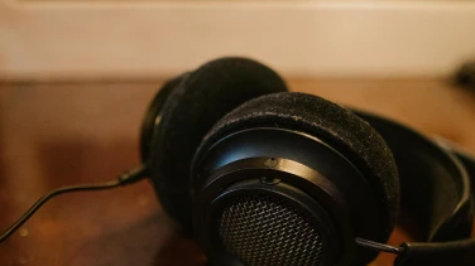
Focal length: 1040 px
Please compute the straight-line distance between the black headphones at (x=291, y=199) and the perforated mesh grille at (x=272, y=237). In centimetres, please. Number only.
2.8
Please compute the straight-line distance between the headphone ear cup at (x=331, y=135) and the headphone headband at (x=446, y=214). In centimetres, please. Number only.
11.4
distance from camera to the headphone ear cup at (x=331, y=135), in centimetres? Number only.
46.7
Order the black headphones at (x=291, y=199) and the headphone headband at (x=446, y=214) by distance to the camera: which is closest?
black headphones
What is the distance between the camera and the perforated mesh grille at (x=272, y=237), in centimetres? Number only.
48.8
